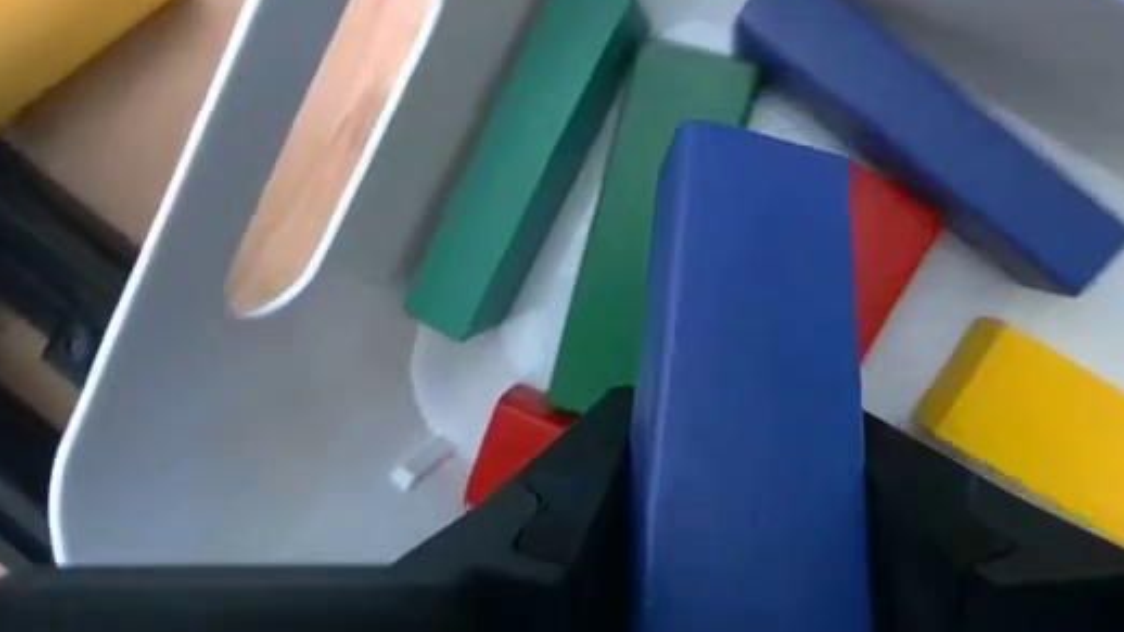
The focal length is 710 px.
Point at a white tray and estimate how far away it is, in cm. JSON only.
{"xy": [209, 402], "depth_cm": 10.2}
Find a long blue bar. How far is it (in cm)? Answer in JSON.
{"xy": [747, 361], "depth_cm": 7.9}
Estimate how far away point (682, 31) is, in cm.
15.0
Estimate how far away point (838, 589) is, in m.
0.07
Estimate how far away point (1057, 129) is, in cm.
13.3
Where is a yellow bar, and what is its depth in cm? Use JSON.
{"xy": [1107, 448], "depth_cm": 12.4}
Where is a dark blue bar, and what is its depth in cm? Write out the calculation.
Pixel: (934, 120)
Edge pixels: (890, 176), (963, 89)
Size in pixels = √((963 − 890)² + (176 − 89)²) = 114 px
True size ≈ 1.9 cm
Distance from the camera = focal length × true size / size in pixels = 710 × 1.9 / 114 = 11.8 cm
